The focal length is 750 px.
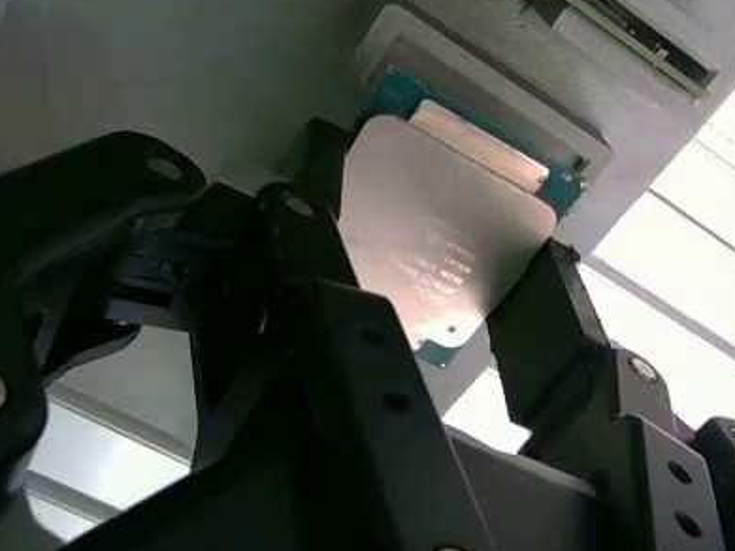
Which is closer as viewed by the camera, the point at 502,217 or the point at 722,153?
the point at 502,217

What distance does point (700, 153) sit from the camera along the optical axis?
0.568ft

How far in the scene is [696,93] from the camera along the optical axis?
0.13 meters

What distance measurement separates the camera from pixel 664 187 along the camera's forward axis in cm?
17.7

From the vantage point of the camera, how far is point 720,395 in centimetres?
20.8

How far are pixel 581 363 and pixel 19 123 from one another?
0.13 meters

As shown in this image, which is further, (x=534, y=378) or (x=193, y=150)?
(x=193, y=150)

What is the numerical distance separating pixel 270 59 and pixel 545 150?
61mm

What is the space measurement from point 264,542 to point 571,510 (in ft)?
0.13

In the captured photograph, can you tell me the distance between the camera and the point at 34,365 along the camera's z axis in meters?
0.07

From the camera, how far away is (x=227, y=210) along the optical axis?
0.376ft

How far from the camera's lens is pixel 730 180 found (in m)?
0.18

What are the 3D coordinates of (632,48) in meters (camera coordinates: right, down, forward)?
(0.047, -0.040, 0.130)

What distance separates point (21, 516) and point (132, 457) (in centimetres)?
16.9

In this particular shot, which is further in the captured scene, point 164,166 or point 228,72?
point 228,72

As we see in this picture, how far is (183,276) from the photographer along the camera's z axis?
0.348 ft

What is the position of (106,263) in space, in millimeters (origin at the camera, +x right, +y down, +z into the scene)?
(-35, -2, 99)

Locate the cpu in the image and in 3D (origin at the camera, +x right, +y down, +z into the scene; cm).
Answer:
[451,210], at (1.6, -1.2, 13.9)
